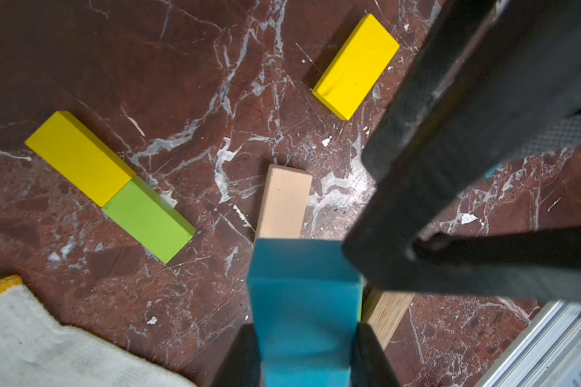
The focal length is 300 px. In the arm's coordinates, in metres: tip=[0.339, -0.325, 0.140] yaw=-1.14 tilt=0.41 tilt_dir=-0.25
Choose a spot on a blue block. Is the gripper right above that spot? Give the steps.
Blue block: at (304, 281)
Spot straight below the gripper: (306, 339)
Error right in the picture ~ -0.006 m
Error up in the picture ~ 0.028 m
Picture right, in the arm's axes = (cos(yaw), sin(yaw)) = (cos(-1.14), sin(-1.14)) = (0.418, -0.909)
Picture up, in the arm's axes = (-sin(yaw), cos(yaw)) = (0.909, 0.418)
Move = error right * picture right + error up * picture up = -0.006 * (0.418, -0.909) + 0.028 * (0.909, 0.418) = (0.023, 0.017) m
New position = tip + move = (0.339, -0.325) + (0.023, 0.017) = (0.362, -0.308) m
Length of the move = sqrt(0.023**2 + 0.017**2) = 0.029 m
Lined up (within 0.02 m)? 0.029 >= 0.02, so no
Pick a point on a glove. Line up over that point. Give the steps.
Glove: at (16, 375)
Spot straight below the gripper: (306, 339)
Error right in the picture ~ -0.155 m
Error up in the picture ~ -0.082 m
Picture right, in the arm's axes = (cos(yaw), sin(yaw)) = (cos(-1.14), sin(-1.14)) = (0.418, -0.909)
Picture up, in the arm's axes = (-sin(yaw), cos(yaw)) = (0.909, 0.418)
Move = error right * picture right + error up * picture up = -0.155 * (0.418, -0.909) + (-0.082) * (0.909, 0.418) = (-0.139, 0.107) m
New position = tip + move = (0.339, -0.325) + (-0.139, 0.107) = (0.200, -0.218) m
Length of the move = sqrt((-0.139)**2 + 0.107**2) = 0.175 m
Already lined up (within 0.02 m)? 0.175 >= 0.02, so no
